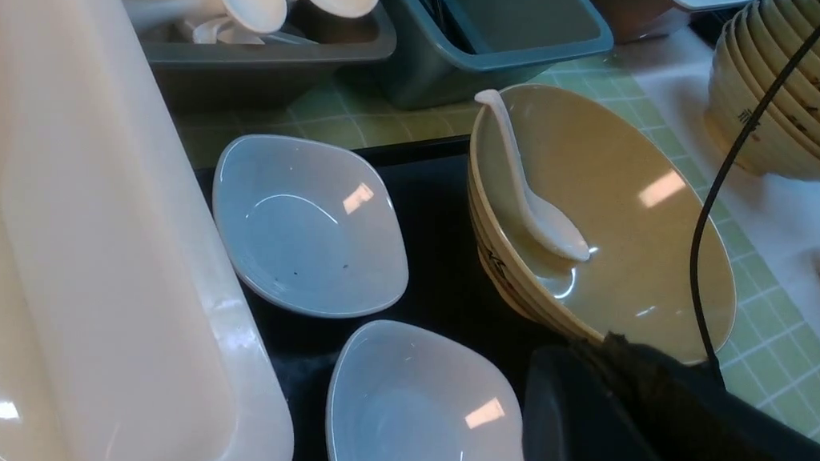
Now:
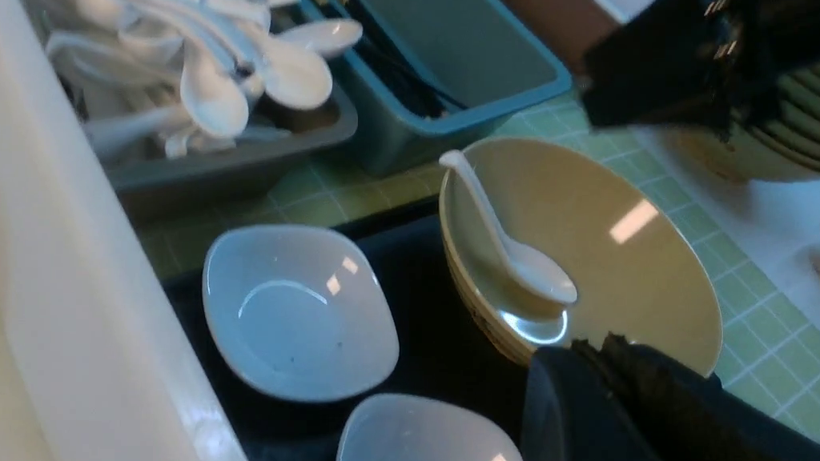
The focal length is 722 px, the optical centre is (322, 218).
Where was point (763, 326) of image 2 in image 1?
[762, 316]
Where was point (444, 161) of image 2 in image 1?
[481, 97]
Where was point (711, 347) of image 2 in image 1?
[724, 323]
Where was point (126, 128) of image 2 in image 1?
[151, 10]
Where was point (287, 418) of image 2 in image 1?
[286, 332]
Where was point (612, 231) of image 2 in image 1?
[638, 196]
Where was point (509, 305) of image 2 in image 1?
[522, 254]
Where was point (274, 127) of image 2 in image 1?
[303, 37]
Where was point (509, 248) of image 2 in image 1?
[530, 198]
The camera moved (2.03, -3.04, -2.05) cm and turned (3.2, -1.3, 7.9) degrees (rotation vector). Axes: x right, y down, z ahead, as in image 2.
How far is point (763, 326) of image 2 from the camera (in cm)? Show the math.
In image 1: (762, 316)
Lens distortion: small
Corrected for the turn = (762, 316) rotated by (-3.2, 1.3, -7.9) degrees = (800, 295)
Disparity in x = 800 - 763 = 37 px
Pixels from centre = 800 - 322 = 478 px
Depth = (focal length × move right - pixels from centre × move ahead) / disparity = (722 × 2.03 - 478 × (-2.05)) / 37 = (1465.66 - (-979.9)) / 37 = 2445.56 / 37 = 66.1 cm
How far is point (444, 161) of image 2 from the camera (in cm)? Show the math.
In image 1: (481, 97)
Lens distortion: small
Corrected for the turn = (481, 97) rotated by (-3.2, 1.3, -7.9) degrees = (481, 116)
Disparity in y = 116 - 161 = -45 px
Pixels from centre = 116 - 218 = -102 px
Depth = (focal length × move down - pixels from centre × move ahead) / disparity = (722 × (-3.04) - (-102) × (-2.05)) / (-45) = (-2194.88 - 209.1) / (-45) = -2403.98 / (-45) = 53.4 cm
